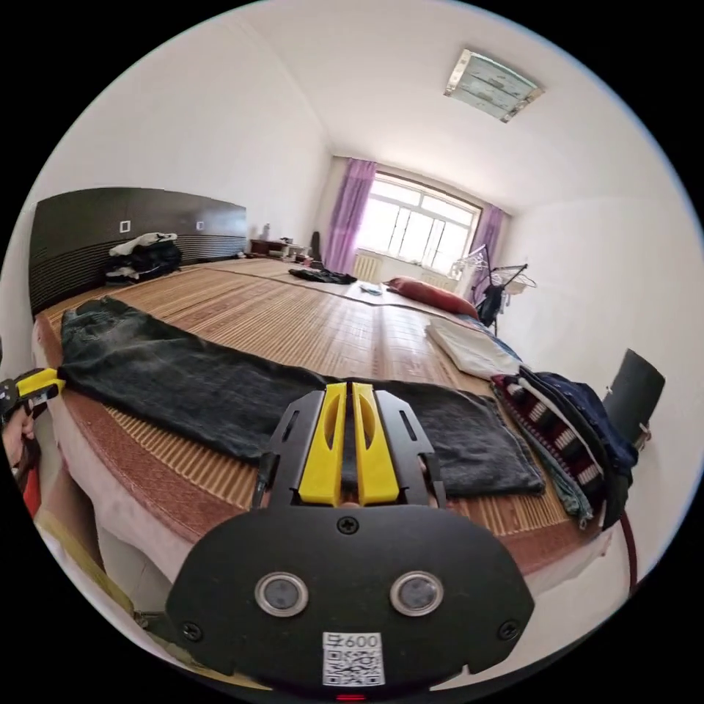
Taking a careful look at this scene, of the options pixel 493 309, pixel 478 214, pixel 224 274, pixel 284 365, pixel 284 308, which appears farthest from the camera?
pixel 478 214

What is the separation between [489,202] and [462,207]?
61.2cm

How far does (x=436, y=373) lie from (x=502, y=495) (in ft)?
1.237

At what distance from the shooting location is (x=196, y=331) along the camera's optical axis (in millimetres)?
474

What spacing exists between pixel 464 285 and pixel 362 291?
2446mm

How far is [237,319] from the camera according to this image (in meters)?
0.596

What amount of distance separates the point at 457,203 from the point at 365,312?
4450 millimetres

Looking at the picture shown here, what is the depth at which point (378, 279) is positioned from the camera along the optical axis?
422.6 cm

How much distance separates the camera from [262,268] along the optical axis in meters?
1.459

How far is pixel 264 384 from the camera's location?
0.370 m

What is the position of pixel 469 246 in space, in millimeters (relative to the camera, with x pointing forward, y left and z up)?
(3557, -2428, 2435)

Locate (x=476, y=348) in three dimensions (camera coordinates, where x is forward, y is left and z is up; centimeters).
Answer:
(78.9, -51.7, 6.0)

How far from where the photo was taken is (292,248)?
247.8cm

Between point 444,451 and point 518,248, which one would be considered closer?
point 444,451

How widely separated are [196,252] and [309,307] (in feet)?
5.225

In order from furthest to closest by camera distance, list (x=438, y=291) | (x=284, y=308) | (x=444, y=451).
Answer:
1. (x=438, y=291)
2. (x=284, y=308)
3. (x=444, y=451)

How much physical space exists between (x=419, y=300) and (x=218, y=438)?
1500mm

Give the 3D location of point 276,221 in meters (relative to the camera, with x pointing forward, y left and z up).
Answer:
(2.638, 1.175, 2.170)

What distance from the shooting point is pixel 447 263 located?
398.3 centimetres

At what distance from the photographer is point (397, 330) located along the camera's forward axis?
81.1 centimetres

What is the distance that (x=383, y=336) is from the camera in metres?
0.725

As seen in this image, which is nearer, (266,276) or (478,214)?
(266,276)

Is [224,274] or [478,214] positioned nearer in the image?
[224,274]
